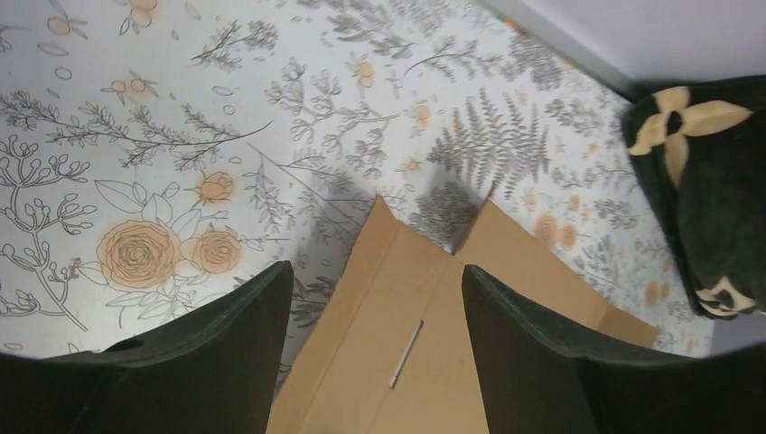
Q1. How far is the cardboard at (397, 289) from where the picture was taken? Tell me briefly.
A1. Somewhere near 31.1 centimeters.

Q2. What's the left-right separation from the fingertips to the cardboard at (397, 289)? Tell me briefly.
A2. Should be 1.2 centimeters right.

